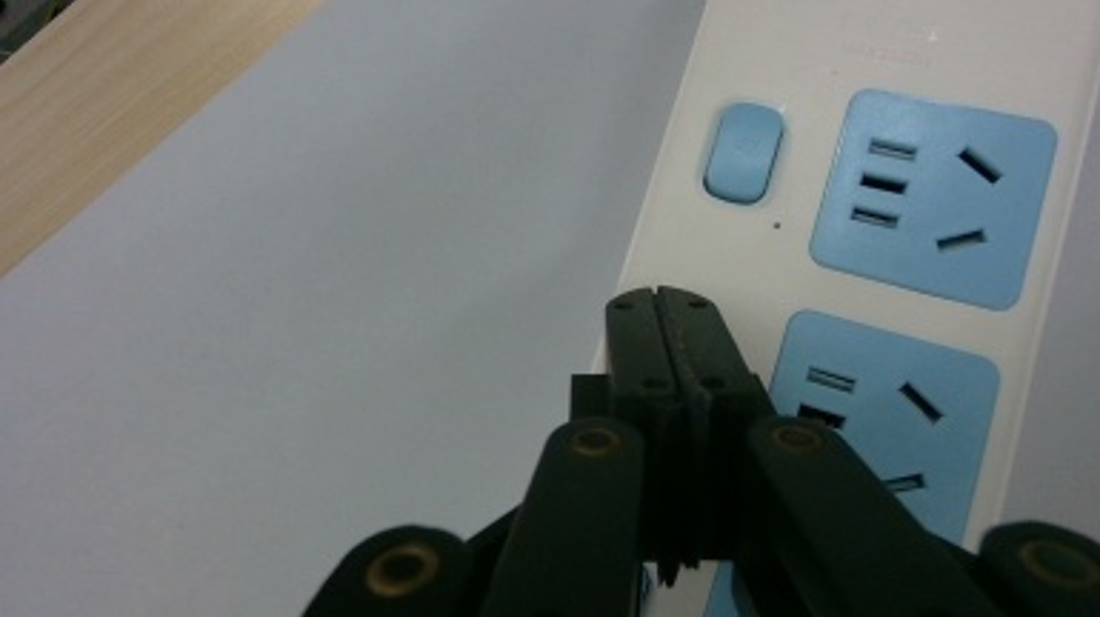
Would the NumPy slice img[:, :img.shape[1] // 2] include the power strip? -> no
For the slowest grab of the pale blue switch, should the gripper parked at the left or right edge of the picture be used? -> left
After turning this image 90 degrees to the left, is the pale blue switch in the top or bottom half? -> top
